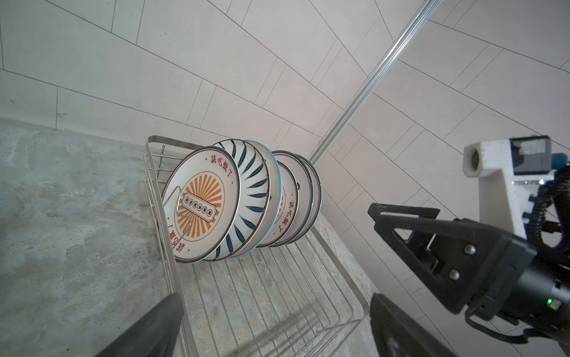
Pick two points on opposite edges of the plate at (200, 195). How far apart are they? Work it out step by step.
Physical size ≈ 17.3 cm
Opposite edges: (193, 151), (213, 250)
Size in pixels = √((213 - 193)² + (250 - 151)²) = 101 px
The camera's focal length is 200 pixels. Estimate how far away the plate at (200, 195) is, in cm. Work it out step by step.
Distance from the camera = focal length × physical size / size in pixels = 200 × 17.3 / 101 = 34.3 cm
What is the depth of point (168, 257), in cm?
22.8
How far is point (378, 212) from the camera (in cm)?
26.7
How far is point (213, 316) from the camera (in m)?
0.315
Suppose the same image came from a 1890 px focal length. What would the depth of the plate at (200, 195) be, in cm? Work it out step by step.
Distance from the camera = focal length × physical size / size in pixels = 1890 × 17.3 / 101 = 323.7 cm
